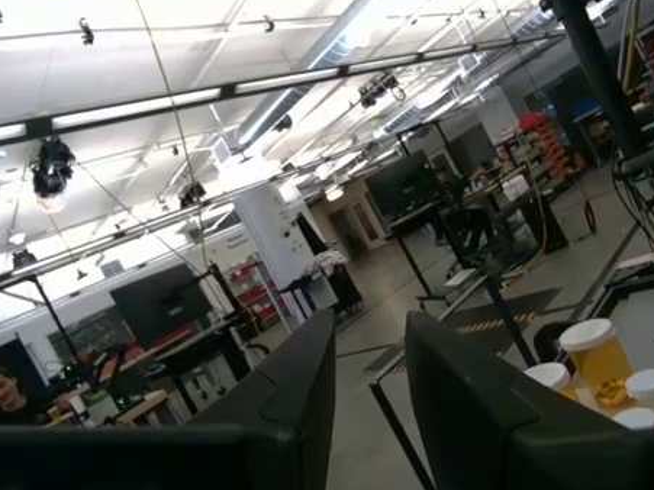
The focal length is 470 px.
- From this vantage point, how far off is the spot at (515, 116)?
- Approximately 4.91 metres.
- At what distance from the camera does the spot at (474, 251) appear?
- Estimated at 3.98 metres.
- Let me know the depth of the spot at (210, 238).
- It's roughly 4.94 metres from the lens.
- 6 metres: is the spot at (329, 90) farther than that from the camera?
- No
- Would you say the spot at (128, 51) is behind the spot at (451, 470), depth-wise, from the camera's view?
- Yes
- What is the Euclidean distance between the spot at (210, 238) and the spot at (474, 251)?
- Best guess: 2.66 metres.
